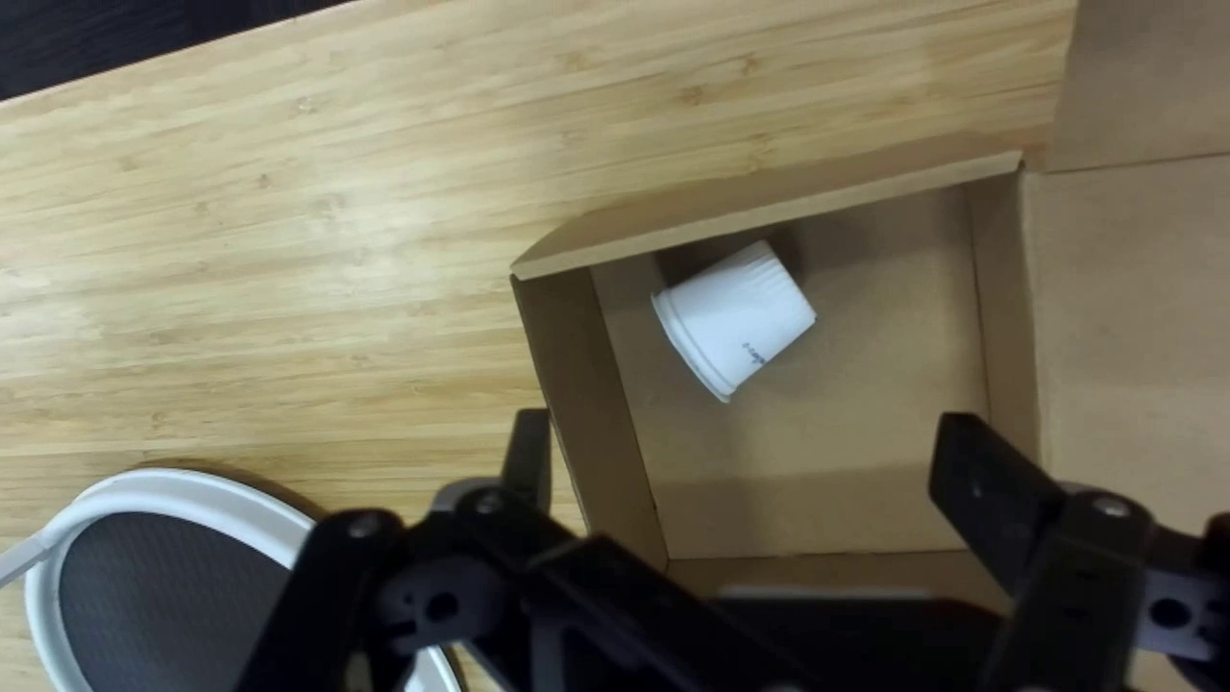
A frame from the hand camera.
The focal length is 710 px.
Please work out how wide the white paper cup at column 736, row 323 is. (Unit: cm) -> Approx. 5 cm.
I need to know which is nearer the camera, the cardboard box at column 595, row 412 or the white paper cup at column 736, row 323. -> The white paper cup.
